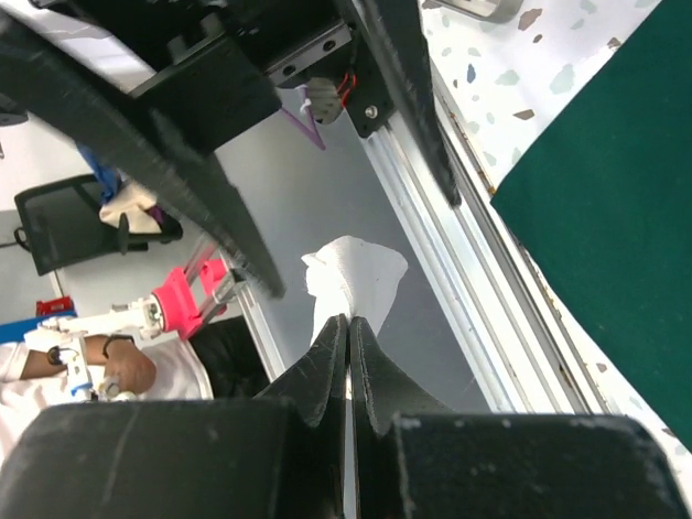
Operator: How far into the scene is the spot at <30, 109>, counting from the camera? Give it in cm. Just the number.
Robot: 12.6
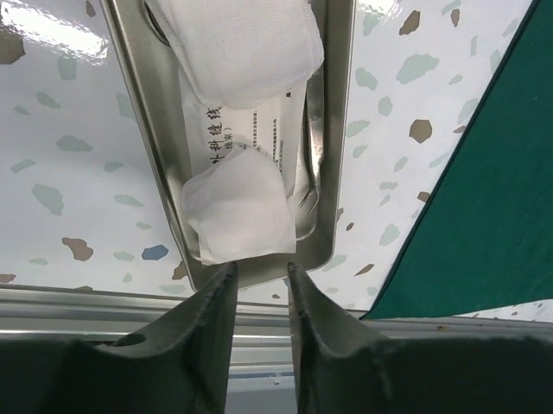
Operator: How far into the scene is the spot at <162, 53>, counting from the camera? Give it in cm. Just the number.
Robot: 14.2
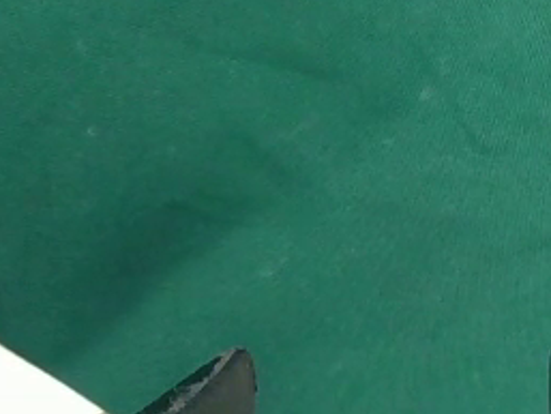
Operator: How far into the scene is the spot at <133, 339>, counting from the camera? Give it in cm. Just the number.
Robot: 20.3
